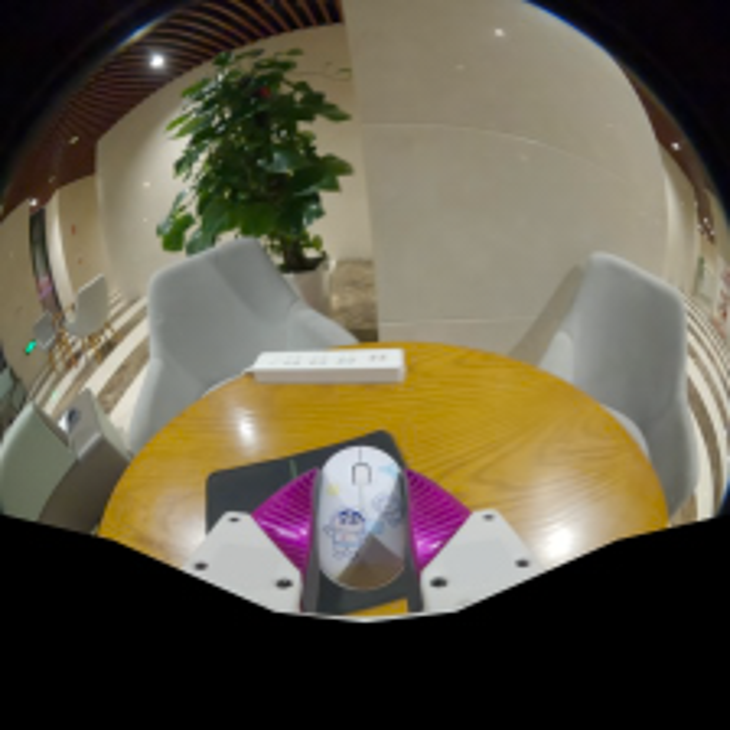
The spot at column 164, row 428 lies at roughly 14.8 in from the camera.
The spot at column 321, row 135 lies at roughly 98.3 in from the camera.
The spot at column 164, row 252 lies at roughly 129.9 in from the camera.
